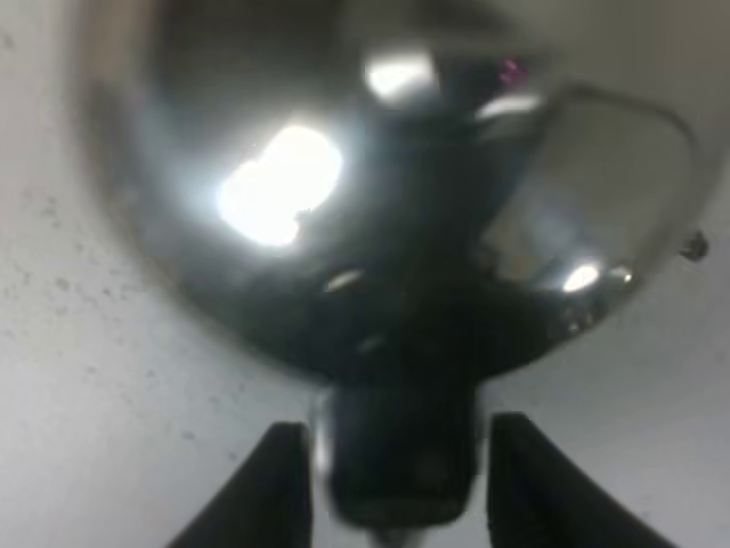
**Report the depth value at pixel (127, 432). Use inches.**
6.7

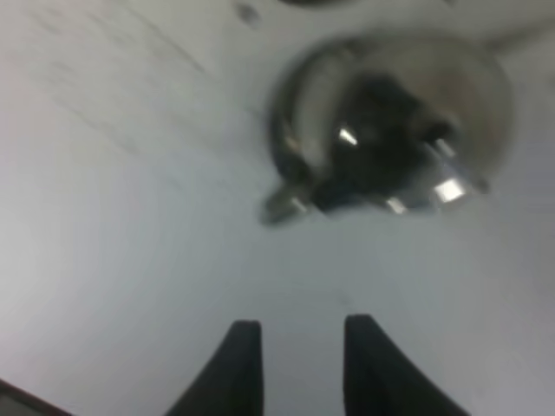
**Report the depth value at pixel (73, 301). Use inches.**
11.1

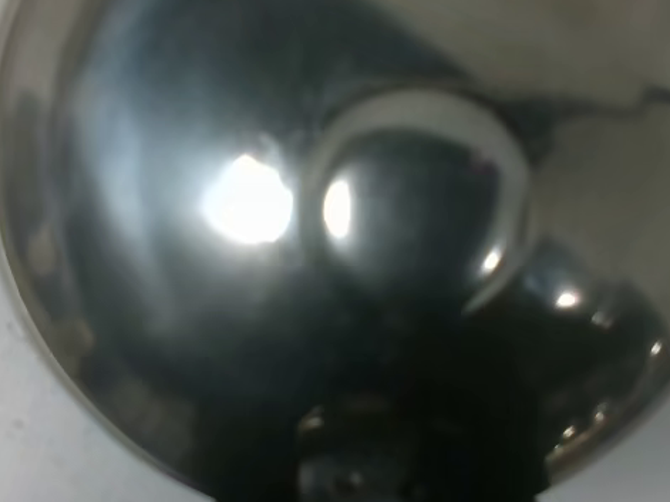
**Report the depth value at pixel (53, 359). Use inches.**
6.7

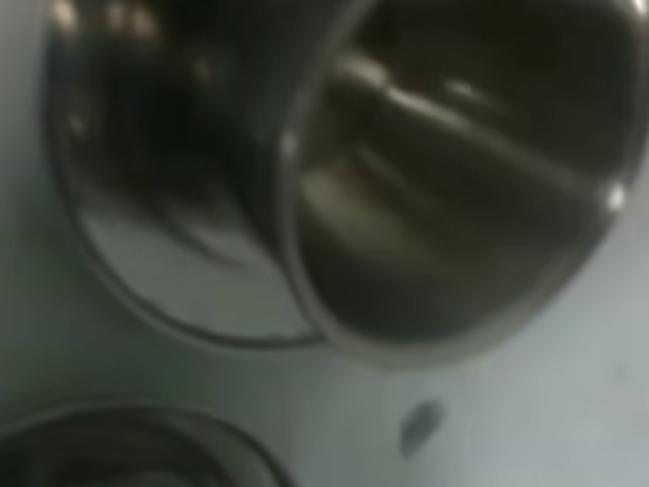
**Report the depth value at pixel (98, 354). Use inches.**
7.4

